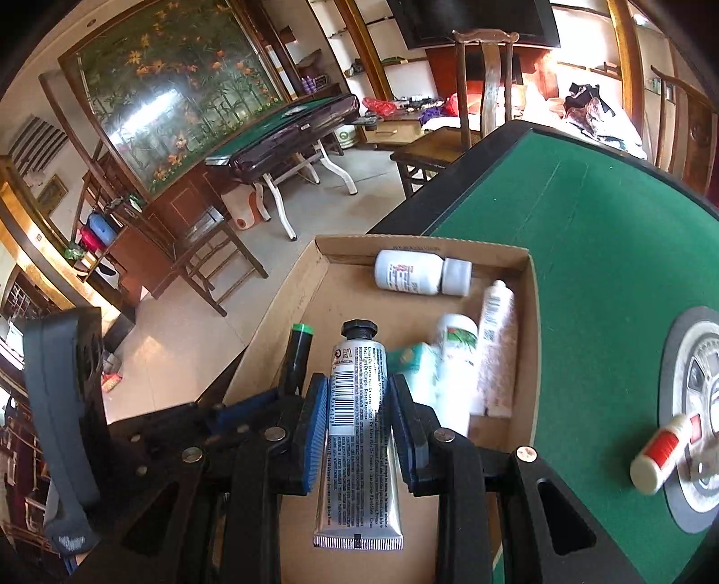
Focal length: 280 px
**Question:** How long is the white bottle at (415,272) at its longest point? (Unit: centimetres) Answer in a sentence.
**Answer:** It's about 7.7 centimeters long.

**Question:** Edge to edge, how wide is the white bottle at (415,272)? (Unit: centimetres) Answer in a sentence.
**Answer:** I'd say 3.3 centimeters.

**Question:** Need depth of the white bottle at (415,272) from the camera. (Unit: centimetres) Answer in a sentence.
**Answer:** It's roughly 20.8 centimeters from the lens.

**Question:** Find the real distance, not the image one, between the box at (330,286) and the white bottle at (415,272). (Unit: centimetres) Answer in a sentence.
**Answer:** I'd say 8.9 centimeters.

